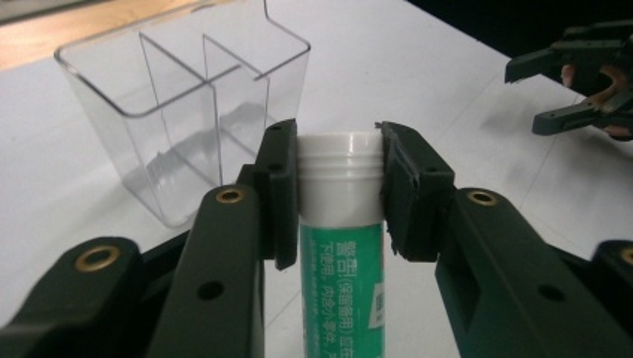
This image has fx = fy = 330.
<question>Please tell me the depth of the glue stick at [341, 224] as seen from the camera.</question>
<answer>4.0 inches</answer>
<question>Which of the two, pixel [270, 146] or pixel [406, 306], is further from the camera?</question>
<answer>pixel [406, 306]</answer>
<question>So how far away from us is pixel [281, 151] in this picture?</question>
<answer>3.7 inches</answer>
